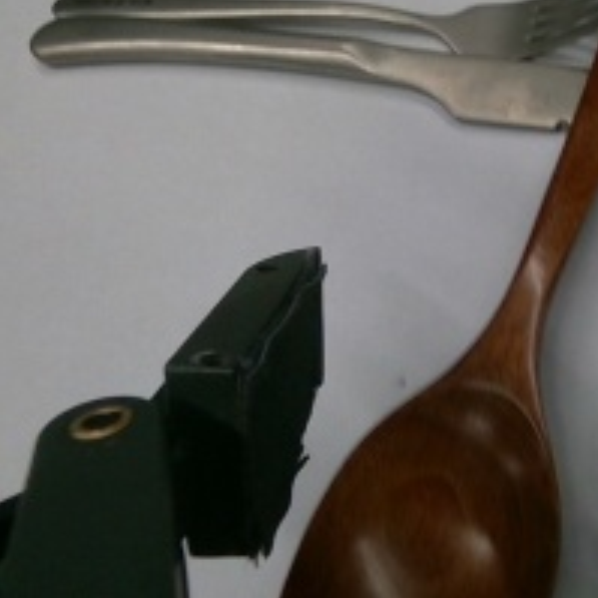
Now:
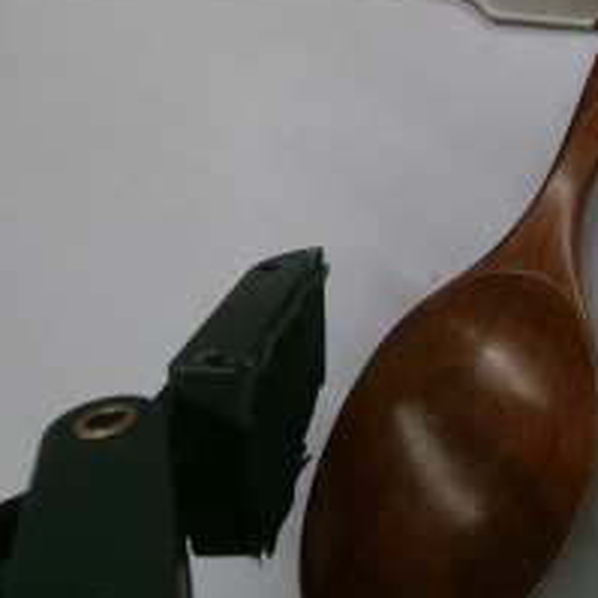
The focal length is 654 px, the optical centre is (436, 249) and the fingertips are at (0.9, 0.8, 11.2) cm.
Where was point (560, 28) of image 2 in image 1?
[524, 129]
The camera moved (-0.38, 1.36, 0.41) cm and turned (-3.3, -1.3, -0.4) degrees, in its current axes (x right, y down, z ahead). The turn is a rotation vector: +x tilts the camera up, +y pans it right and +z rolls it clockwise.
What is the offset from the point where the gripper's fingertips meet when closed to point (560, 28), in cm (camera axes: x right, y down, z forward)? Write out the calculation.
Same point in image 1: (524, 129)
Lens distortion: small
Without the rotation = (524, 129) rotated by (3.3, 1.3, 0.4) degrees = (541, 90)
Parallax in y = 90 - 28 = 62 px
Pixels from centre = 90 - 249 = -159 px
Depth = (focal length * move down - pixels from centre * move ahead) / parallax = (654 * 1.36 - (-159) * 0.41) / 62 = (889.44 - (-65.19)) / 62 = 954.63 / 62 = 15.4 cm
Right of the camera = (x - centre x) * depth / focal length = (560 - 436) * 15.4 / 654 = 2.9 cm
Down from the camera = (y - centre y) * depth / focal length = (28 - 249) * 15.4 / 654 = -5.2 cm
Offset = (right, down, depth) - fingertips = (2.9, -5.2, 15.4) - (0.9, 0.8, 11.2) = (2.0, -6.0, 4.2) cm
Between the fingers? no
